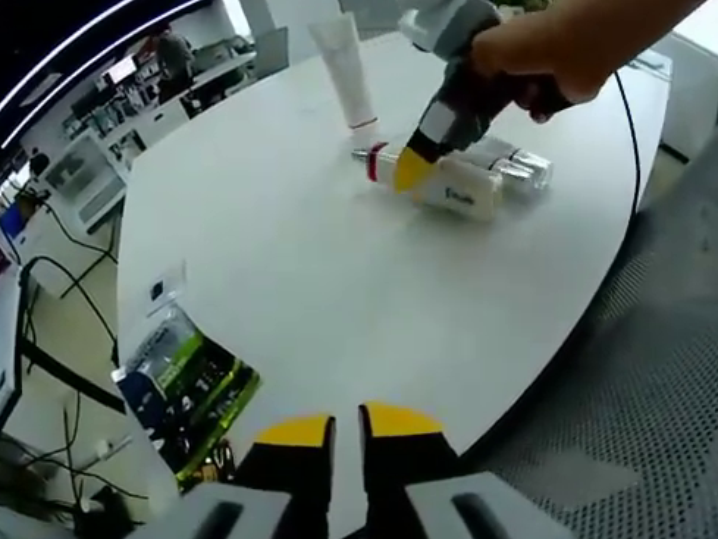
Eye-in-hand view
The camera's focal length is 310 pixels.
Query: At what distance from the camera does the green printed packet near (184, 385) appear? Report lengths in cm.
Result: 23.0 centimeters
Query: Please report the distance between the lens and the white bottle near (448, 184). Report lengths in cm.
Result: 26.0 centimeters
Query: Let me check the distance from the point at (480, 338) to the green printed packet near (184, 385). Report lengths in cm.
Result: 24.9 centimeters
